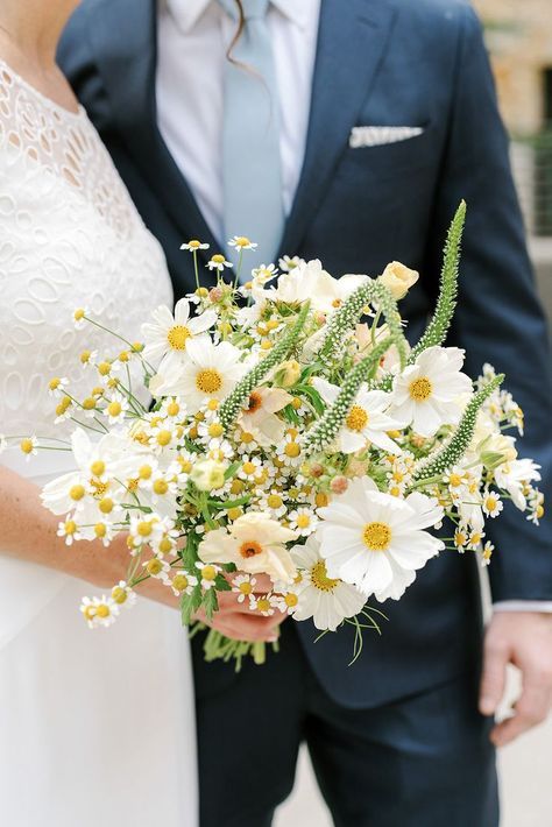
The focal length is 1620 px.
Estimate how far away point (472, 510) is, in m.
1.424
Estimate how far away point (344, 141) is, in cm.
187.6
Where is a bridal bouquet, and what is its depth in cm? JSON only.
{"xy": [288, 449], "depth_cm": 133.8}
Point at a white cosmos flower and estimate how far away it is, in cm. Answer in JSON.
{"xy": [377, 538], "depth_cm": 131.9}
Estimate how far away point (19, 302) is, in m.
1.613
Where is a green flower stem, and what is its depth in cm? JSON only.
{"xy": [445, 288], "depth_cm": 137.0}
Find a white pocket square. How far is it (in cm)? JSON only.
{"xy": [381, 135], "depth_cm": 189.8}
